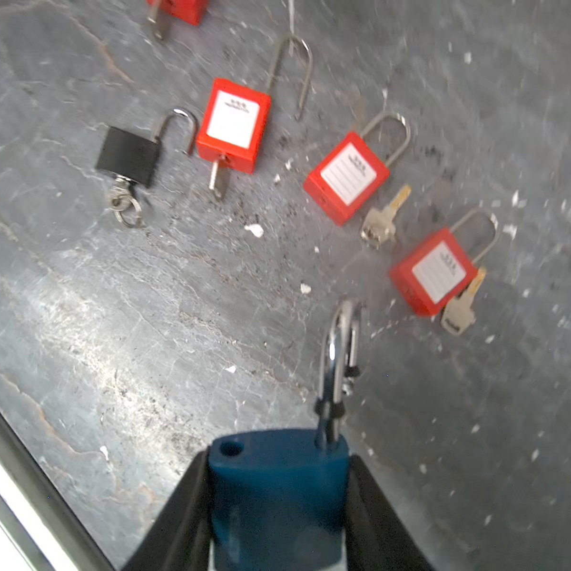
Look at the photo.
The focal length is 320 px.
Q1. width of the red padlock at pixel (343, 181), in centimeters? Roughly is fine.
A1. 4 cm

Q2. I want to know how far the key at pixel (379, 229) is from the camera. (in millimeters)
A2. 232 mm

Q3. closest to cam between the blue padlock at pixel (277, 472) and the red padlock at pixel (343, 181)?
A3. the blue padlock

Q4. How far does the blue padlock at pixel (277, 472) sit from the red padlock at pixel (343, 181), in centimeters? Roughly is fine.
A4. 18 cm

